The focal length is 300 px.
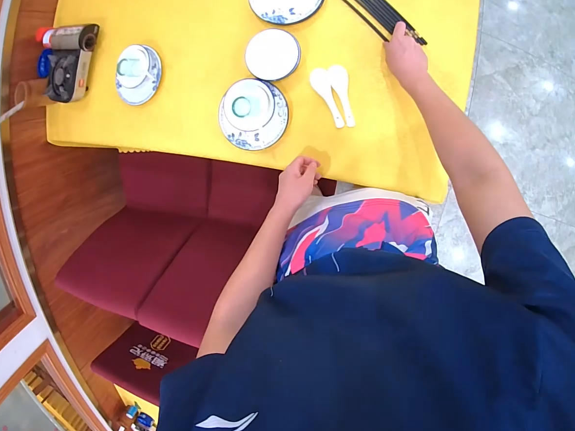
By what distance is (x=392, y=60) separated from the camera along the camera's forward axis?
47.7 centimetres

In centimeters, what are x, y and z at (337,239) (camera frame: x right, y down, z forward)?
(8.0, 3.8, 47.0)

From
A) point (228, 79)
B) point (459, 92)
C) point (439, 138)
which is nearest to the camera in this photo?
point (439, 138)

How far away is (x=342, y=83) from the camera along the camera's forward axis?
57.8cm

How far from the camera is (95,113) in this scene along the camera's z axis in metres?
0.74

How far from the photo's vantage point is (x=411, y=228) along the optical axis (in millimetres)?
467

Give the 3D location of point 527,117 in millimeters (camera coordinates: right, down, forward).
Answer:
(1177, -508, 1067)

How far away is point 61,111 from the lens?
0.74 metres

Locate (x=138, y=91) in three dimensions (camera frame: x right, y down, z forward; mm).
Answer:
(-395, -330, 673)

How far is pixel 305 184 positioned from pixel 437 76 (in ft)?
1.23

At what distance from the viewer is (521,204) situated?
253 mm

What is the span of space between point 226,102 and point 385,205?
384 millimetres

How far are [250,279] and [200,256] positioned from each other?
0.45 meters

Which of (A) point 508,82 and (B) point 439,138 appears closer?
(B) point 439,138

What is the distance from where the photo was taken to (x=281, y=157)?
0.68 metres

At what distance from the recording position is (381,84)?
1.846 feet

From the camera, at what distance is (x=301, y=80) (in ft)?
1.96

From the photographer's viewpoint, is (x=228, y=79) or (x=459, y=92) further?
(x=228, y=79)

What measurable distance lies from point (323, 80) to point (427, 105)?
0.26 meters

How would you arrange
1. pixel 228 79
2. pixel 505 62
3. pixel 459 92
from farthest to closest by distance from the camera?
pixel 505 62 → pixel 228 79 → pixel 459 92

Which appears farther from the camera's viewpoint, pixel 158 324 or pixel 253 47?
pixel 158 324

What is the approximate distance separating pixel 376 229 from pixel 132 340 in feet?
4.21

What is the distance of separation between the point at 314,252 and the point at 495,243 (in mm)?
281
